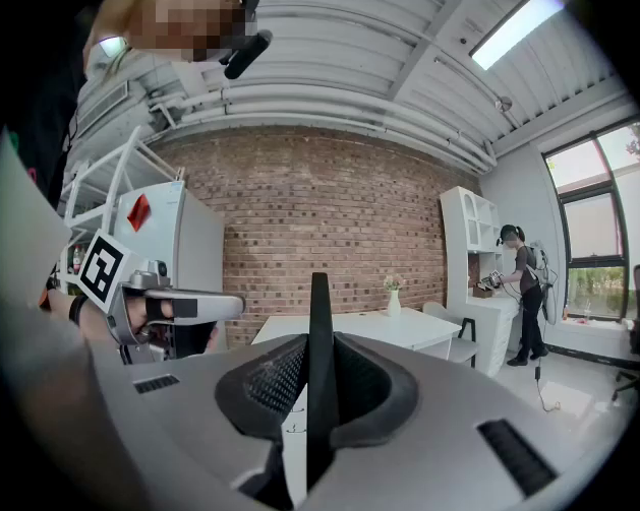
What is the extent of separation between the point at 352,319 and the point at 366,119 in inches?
76.09

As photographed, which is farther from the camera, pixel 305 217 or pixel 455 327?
pixel 305 217

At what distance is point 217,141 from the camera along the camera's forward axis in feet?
3.965

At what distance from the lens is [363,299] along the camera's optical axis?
1320mm

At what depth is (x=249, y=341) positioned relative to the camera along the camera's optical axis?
1.154m

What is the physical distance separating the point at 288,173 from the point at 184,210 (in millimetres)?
932

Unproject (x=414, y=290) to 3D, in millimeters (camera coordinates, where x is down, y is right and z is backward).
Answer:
(352, 965, -1410)

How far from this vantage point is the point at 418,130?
48.69 inches

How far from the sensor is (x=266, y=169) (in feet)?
4.158

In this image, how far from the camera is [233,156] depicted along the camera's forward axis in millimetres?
1228

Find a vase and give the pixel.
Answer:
(393, 302)

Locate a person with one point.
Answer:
(525,292)

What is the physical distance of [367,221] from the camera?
1372 mm

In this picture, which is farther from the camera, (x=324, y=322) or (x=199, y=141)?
(x=199, y=141)

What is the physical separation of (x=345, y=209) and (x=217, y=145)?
1.464 metres

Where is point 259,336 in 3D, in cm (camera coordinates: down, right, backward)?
(48.3, -35.8, -82.1)

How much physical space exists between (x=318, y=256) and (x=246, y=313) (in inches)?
30.51

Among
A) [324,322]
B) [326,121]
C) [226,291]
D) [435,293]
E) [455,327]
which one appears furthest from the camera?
[435,293]

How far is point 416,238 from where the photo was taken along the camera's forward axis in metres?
1.450
